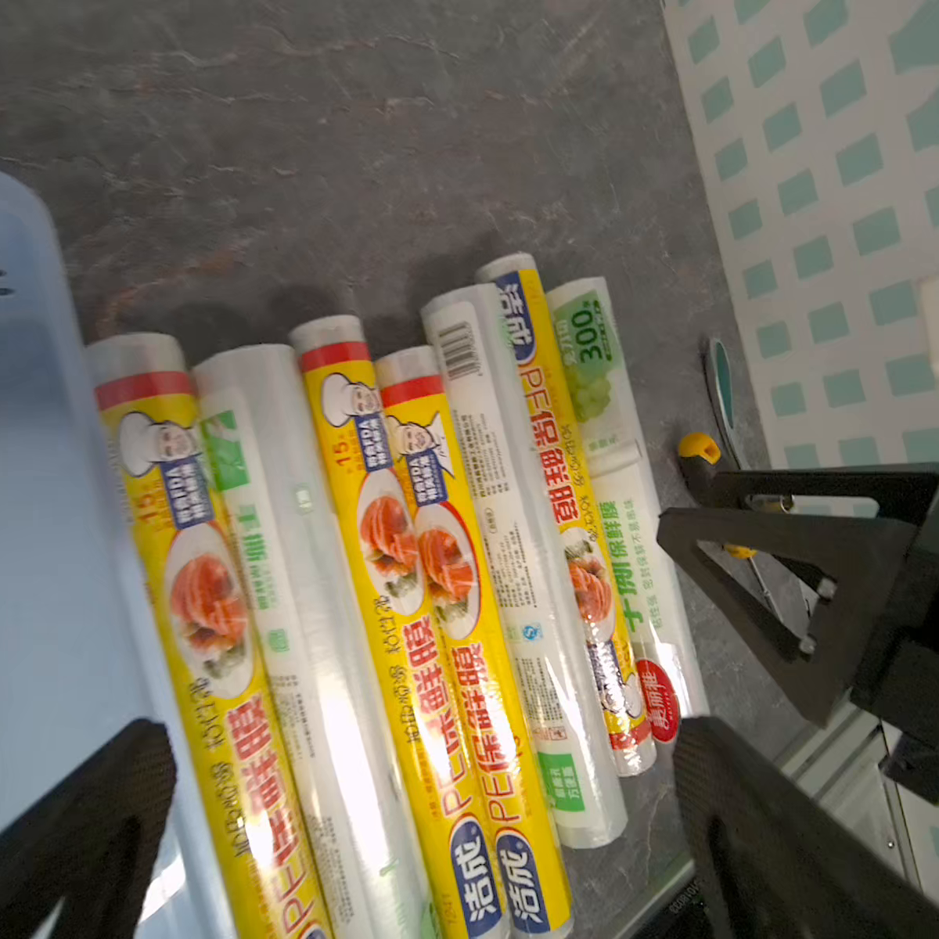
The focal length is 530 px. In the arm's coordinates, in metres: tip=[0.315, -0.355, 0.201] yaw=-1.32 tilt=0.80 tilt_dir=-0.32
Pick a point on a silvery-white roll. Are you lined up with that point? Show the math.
Silvery-white roll: at (254, 408)
Spot straight below the gripper: (245, 643)
Offset right in the image ≈ -0.004 m
Offset up in the image ≈ 0.093 m
Image right, in the arm's axes = (cos(yaw), sin(yaw)) = (cos(-1.32), sin(-1.32)) = (0.248, -0.969)
Image up, in the arm's axes = (-sin(yaw), cos(yaw)) = (0.969, 0.248)
Move = offset right · image right + offset up · image up = -0.004 · (0.248, -0.969) + 0.093 · (0.969, 0.248) = (0.089, 0.027) m
Target = tip + move = (0.315, -0.355) + (0.089, 0.027) = (0.404, -0.328) m
Distance to move = √(0.089² + 0.027²) = 0.093 m
Lined up (within 0.02 m)? 0.093 ≥ 0.02, so no
